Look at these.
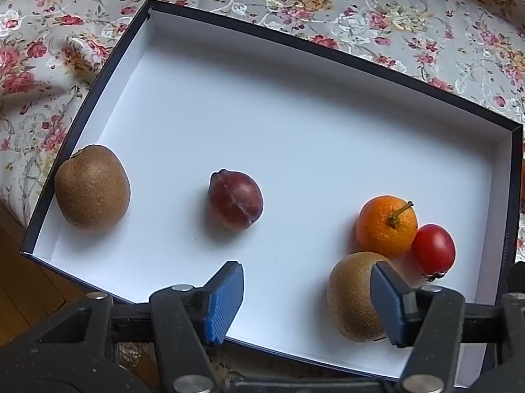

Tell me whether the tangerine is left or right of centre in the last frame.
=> right
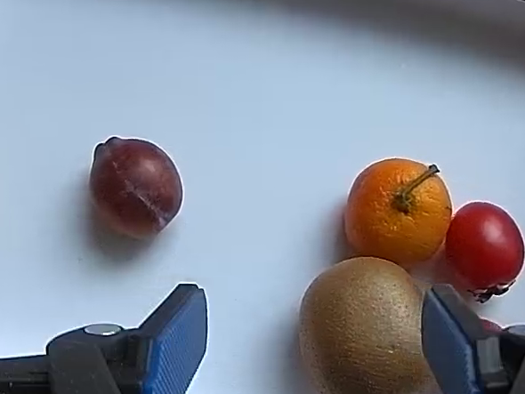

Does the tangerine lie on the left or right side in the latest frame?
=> right
